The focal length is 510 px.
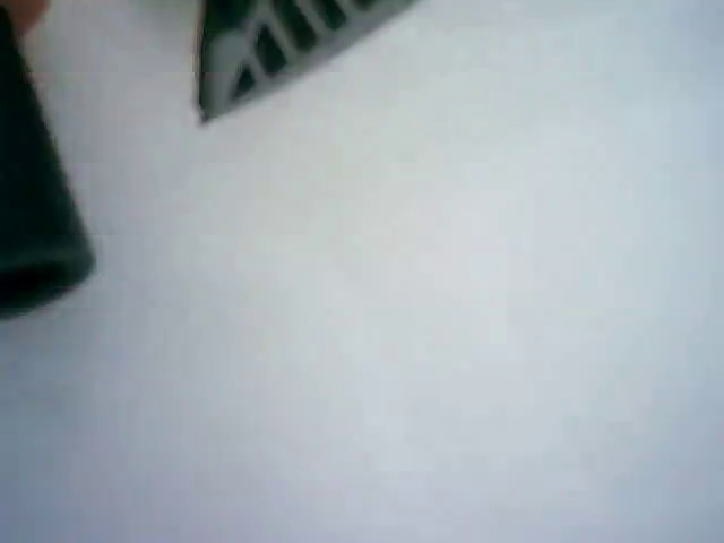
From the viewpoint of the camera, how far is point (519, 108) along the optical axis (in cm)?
14.7

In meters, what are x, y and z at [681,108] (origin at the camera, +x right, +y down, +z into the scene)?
(0.087, -0.047, 0.146)

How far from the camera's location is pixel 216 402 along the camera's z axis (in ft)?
0.561

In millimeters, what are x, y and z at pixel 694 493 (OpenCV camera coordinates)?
(117, 81, 187)

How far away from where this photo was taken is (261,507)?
18.3cm

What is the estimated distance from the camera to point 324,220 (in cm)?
15.5

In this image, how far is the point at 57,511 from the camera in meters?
0.181

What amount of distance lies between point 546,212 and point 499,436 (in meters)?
0.079

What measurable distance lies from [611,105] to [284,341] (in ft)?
0.398

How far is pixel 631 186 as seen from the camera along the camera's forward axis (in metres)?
0.153

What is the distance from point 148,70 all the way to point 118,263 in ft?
0.188

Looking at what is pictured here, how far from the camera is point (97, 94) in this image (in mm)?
143

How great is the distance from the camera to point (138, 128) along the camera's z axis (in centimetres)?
14.6

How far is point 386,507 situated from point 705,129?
0.160m
